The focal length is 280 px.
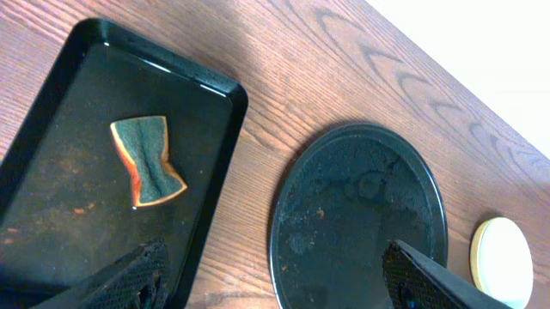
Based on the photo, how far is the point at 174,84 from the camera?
1.103 feet

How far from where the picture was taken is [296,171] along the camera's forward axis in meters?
0.39

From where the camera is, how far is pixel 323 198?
414mm

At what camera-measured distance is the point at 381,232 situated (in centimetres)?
45.8

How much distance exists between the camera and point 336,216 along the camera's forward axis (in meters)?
0.42

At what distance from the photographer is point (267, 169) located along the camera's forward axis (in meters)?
0.38

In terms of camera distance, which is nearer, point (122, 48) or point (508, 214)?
point (122, 48)

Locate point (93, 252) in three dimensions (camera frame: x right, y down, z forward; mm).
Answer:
(-185, 99, 279)

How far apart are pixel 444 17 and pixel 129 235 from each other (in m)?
0.61

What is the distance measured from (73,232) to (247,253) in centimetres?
19.0

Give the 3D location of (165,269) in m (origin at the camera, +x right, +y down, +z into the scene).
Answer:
(-0.039, 0.040, 0.097)

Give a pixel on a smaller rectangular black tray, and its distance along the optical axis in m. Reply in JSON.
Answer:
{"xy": [51, 214], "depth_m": 0.268}

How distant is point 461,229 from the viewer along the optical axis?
561 millimetres

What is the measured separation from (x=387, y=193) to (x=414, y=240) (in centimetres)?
10.5

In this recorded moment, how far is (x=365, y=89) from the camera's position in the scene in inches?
19.26

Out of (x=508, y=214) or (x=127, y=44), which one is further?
(x=508, y=214)

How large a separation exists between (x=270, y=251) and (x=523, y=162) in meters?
0.75

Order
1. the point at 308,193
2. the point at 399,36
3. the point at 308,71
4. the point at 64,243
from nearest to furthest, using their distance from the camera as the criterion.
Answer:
1. the point at 64,243
2. the point at 308,193
3. the point at 308,71
4. the point at 399,36
